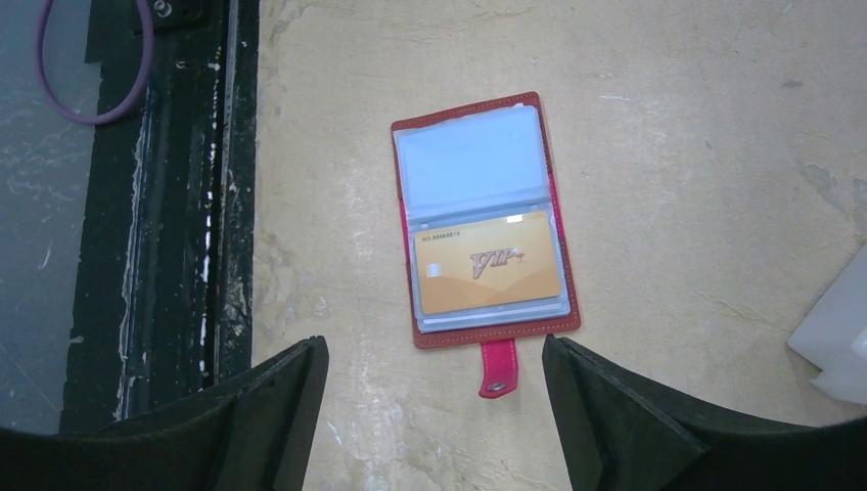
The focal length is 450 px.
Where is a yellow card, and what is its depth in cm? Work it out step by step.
Position in the image: (486, 261)
Edges: (417, 275), (554, 252)
Apparent size = sqrt((554 - 417)^2 + (275 - 252)^2) = 139 px
Real size ≈ 8.7 cm
Distance from the camera = focal length * real size / apparent size = 450 * 8.7 / 139 = 28.2 cm
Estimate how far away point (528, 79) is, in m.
0.308
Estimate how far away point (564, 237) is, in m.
0.281
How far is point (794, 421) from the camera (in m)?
0.241
